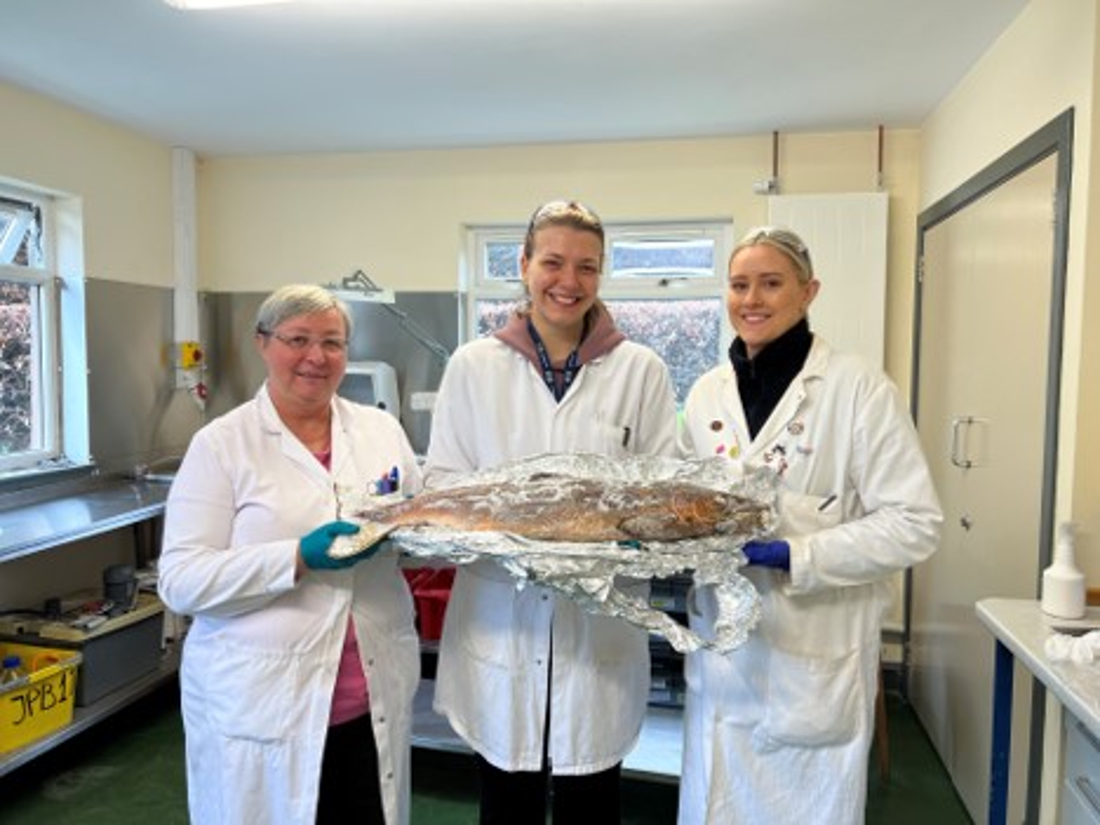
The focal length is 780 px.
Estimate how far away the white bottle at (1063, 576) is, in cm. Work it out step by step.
Edge pixels: (1063, 522), (1063, 619)
True size ~ 21.9 cm
Apparent size = 619 - 522 = 97 px
Depth = focal length * true size / apparent size = 780 * 21.9 / 97 = 176.1 cm
